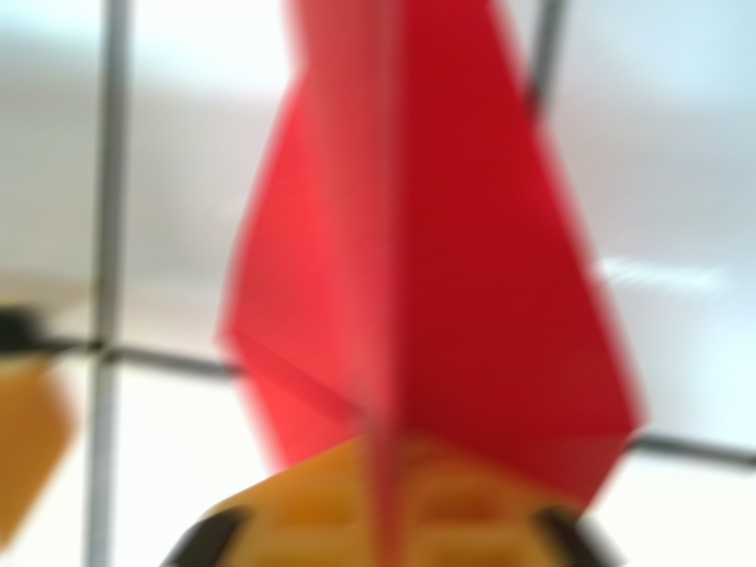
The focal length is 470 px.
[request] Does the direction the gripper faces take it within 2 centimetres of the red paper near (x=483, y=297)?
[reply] No
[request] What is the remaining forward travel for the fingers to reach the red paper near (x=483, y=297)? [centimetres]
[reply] 1.9 centimetres
